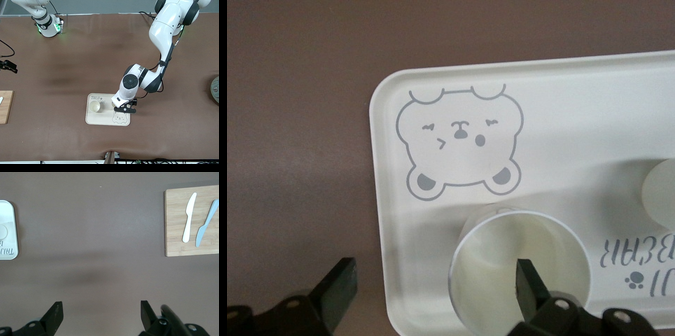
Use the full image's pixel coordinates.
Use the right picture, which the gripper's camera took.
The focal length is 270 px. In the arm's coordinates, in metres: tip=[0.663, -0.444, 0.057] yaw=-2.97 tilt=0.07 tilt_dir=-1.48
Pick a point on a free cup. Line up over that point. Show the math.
Free cup: at (662, 193)
Spot straight below the gripper: (440, 244)
Error right in the image ~ 0.165 m
Error up in the image ~ 0.042 m
Image right, in the arm's axes = (cos(yaw), sin(yaw)) = (cos(-2.97), sin(-2.97)) = (-0.985, -0.171)
Image up, in the arm's axes = (-sin(yaw), cos(yaw)) = (0.171, -0.985)
Move = error right * image right + error up * image up = 0.165 * (-0.985, -0.171) + 0.042 * (0.171, -0.985) = (-0.155, -0.070) m
Target = tip + move = (0.663, -0.444) + (-0.155, -0.070) = (0.508, -0.514) m
Distance to move = sqrt((-0.155)**2 + (-0.070)**2) = 0.170 m
Lined up before the move (within 0.02 m)? 0.170 >= 0.02, so no
